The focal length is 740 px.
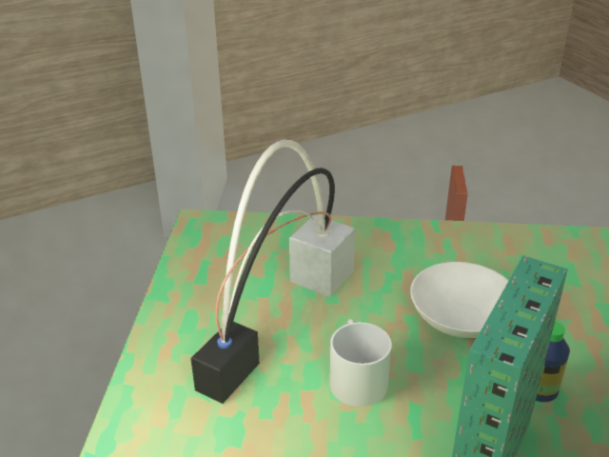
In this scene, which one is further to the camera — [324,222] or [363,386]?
[324,222]

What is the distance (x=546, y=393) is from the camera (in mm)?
1102

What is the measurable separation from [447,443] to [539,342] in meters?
0.270

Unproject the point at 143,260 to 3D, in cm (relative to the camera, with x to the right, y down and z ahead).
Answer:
(-62.3, 12.3, 288.3)

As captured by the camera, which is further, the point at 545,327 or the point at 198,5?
the point at 198,5

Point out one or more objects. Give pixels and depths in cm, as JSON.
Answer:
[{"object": "box", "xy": [508, 363], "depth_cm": 78.2}, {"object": "bowl", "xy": [457, 296], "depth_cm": 130.9}, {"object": "mug", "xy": [360, 377], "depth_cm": 107.6}]

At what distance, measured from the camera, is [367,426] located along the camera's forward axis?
108.1cm

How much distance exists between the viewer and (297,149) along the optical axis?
111.2 centimetres

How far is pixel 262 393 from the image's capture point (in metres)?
1.135

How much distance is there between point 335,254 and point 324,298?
3.53 inches

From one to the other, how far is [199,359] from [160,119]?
5.741ft

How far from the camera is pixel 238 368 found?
112.6 cm

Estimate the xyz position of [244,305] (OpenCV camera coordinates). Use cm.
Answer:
(-10.6, 13.5, 130.5)

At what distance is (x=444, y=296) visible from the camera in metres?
1.306

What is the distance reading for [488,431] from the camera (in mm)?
848

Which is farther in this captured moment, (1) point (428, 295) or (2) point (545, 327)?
(1) point (428, 295)

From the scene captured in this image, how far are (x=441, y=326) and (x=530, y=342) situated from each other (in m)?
0.375

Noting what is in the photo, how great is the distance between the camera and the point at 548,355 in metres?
1.065
